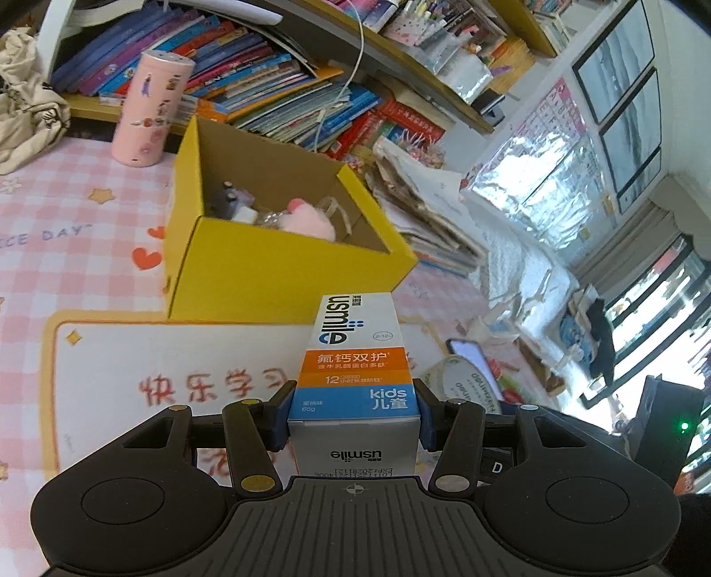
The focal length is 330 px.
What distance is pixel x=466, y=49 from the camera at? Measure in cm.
49 centimeters
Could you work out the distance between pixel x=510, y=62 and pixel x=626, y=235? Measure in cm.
330 centimeters
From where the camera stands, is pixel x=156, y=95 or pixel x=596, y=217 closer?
pixel x=156, y=95
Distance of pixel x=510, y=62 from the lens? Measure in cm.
58 centimeters
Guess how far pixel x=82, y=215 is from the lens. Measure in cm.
27 centimeters
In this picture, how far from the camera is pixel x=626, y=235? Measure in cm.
266 centimeters
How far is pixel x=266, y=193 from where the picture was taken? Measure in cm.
44 centimeters
